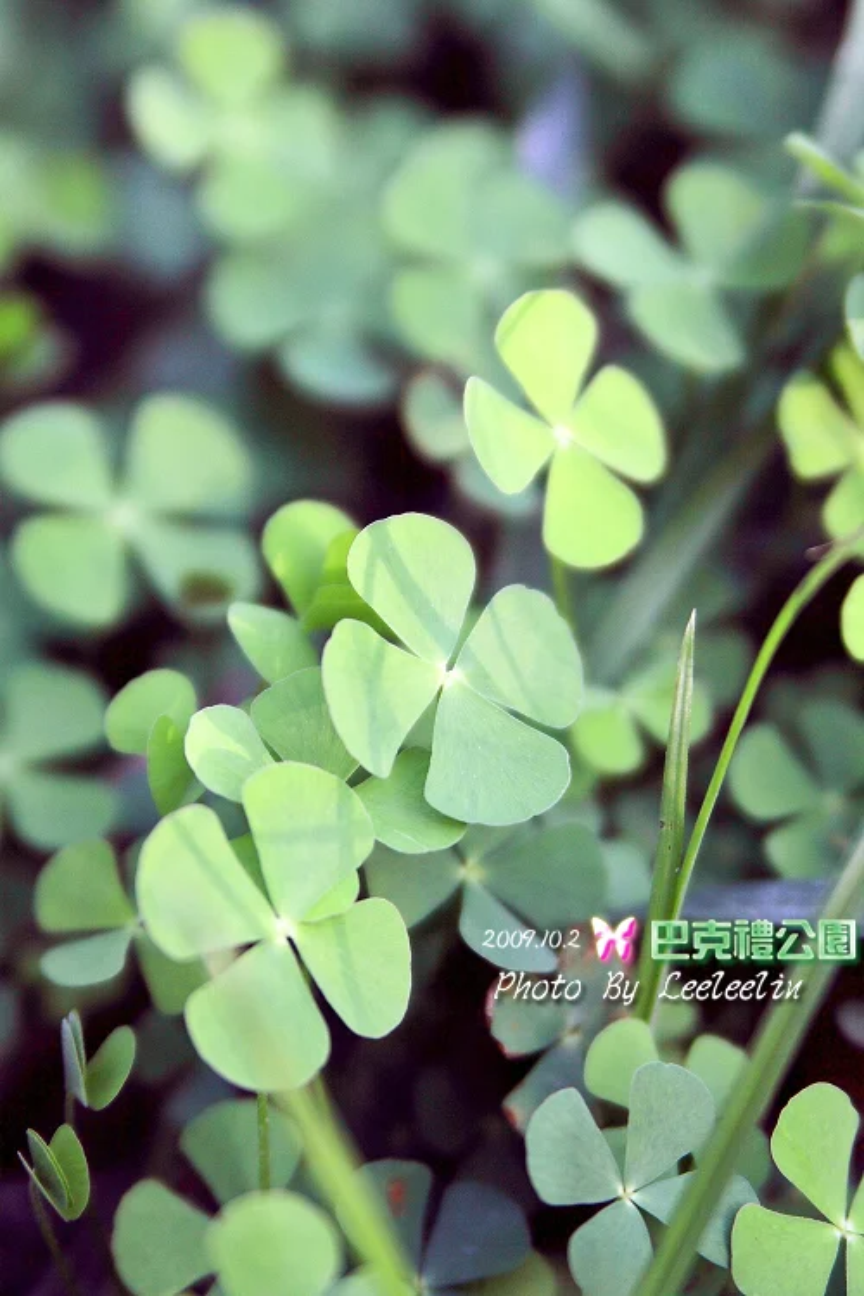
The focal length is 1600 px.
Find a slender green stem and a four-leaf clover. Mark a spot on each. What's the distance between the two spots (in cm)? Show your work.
Slender green stem: pixel (263, 1143), depth ≈ 13.6 cm
Four-leaf clover: pixel (451, 676), depth ≈ 15.4 cm
Difference across the image ≈ 4.3 cm
Depth difference = 15.4 − 13.6 = 1.8 cm
Distance = √(difference across the image² + depth difference²) = √(4.3² + 1.8²) = 4.7 cm
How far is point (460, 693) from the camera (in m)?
0.153
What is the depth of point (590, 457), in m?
0.173
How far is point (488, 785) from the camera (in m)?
0.146
